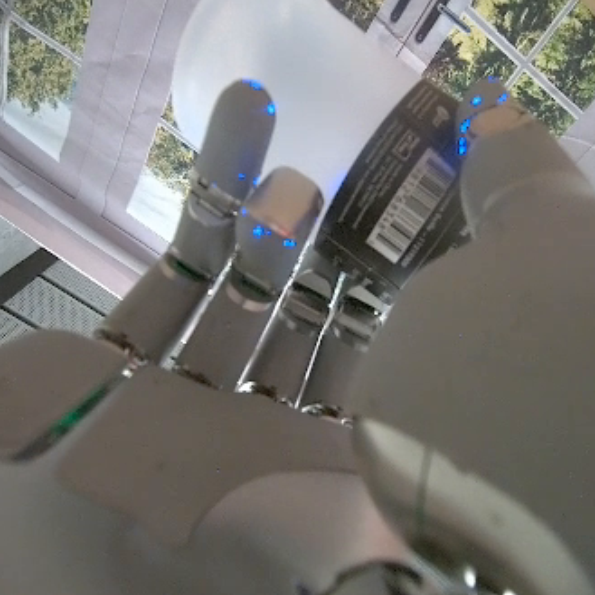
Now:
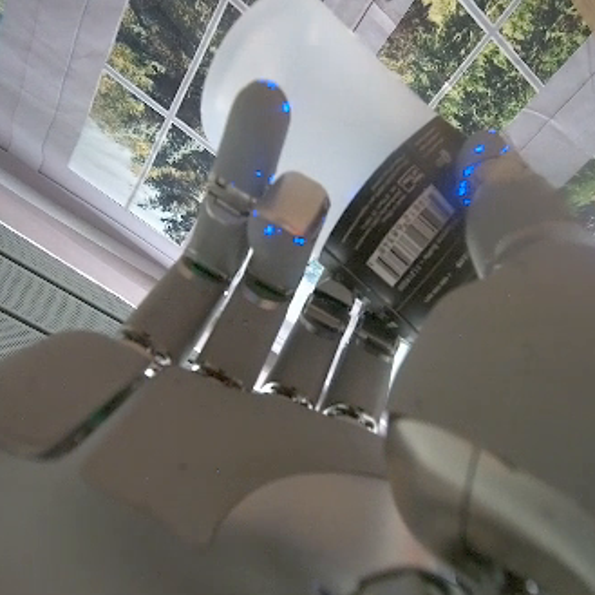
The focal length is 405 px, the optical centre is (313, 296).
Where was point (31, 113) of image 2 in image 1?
[97, 164]
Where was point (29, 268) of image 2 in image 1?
[91, 306]
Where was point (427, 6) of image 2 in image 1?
[457, 45]
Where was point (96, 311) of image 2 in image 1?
hidden
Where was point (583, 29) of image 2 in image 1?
out of view
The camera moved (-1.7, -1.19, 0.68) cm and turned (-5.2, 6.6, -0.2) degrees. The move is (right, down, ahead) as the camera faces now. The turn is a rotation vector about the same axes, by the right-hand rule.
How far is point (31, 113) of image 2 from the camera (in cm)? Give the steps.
Match in image 1: (97, 164)
Lens distortion: small, but non-square pixels can throw off triangulation
Depth ≈ 69.5 cm
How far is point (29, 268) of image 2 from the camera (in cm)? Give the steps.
Match in image 1: (91, 306)
Lens distortion: small
With the camera's turn undone = (91, 306) rotated by (5.2, -6.6, 0.2) degrees = (25, 268)
Disparity in x = 25 − 29 = -4 px, too small to triangulate
Depth ≈ 148.5 cm
